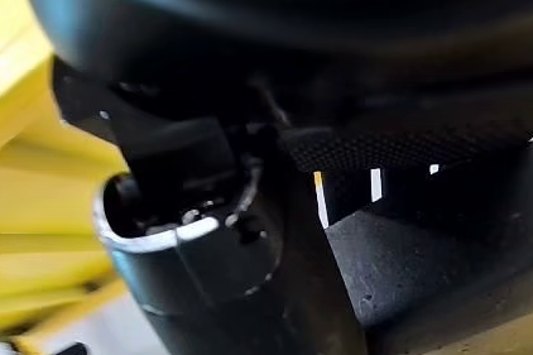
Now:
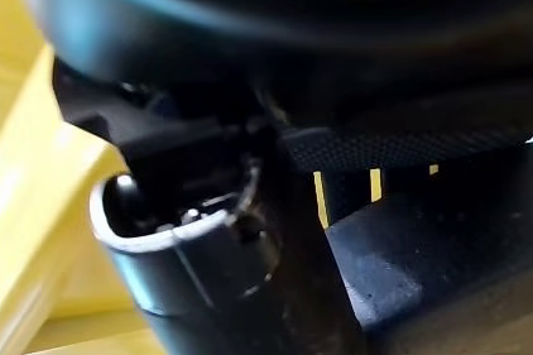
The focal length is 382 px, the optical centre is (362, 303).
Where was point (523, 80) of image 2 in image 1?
on the gripper
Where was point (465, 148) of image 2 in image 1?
on the gripper
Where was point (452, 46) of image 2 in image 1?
on the gripper
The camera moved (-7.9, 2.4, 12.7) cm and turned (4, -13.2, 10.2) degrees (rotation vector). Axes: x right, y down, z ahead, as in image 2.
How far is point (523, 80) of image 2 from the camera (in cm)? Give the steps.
In image 1: it moves with the camera, so can't triangulate
Depth: about 5.5 cm
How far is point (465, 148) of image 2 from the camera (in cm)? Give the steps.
In image 1: it moves with the camera, so can't triangulate
Depth: about 6.3 cm
